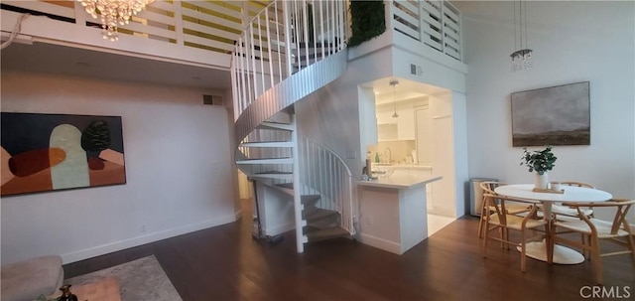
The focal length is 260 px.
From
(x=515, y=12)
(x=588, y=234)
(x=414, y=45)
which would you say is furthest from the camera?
(x=515, y=12)

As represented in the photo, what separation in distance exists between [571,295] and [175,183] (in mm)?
5151

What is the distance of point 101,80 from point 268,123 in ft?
8.97

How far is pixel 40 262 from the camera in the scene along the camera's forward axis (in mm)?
2539

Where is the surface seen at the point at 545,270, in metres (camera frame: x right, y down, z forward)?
(2.31, 1.22, 2.64)

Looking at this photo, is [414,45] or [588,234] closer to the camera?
[588,234]

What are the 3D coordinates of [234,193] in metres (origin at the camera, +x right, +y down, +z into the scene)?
(-1.63, 0.84, 5.12)

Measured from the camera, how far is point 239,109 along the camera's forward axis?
11.3 ft

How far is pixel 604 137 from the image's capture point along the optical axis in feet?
11.3

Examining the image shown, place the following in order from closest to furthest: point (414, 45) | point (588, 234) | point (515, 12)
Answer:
1. point (588, 234)
2. point (414, 45)
3. point (515, 12)

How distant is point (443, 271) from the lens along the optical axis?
277 centimetres

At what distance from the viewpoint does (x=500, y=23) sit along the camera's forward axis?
4199mm

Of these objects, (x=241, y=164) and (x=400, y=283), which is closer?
(x=400, y=283)

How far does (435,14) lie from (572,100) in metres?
2.27

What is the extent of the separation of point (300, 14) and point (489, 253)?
14.5ft

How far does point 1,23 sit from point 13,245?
266cm

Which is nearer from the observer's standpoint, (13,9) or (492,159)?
(13,9)

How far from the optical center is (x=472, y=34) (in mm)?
4527

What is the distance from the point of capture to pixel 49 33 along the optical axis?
2543 millimetres

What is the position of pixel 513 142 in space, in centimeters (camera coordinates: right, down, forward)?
(317, -13, 421)

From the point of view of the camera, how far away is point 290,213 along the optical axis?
4.46m

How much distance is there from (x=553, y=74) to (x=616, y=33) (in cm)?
71

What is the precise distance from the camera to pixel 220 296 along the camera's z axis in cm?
255
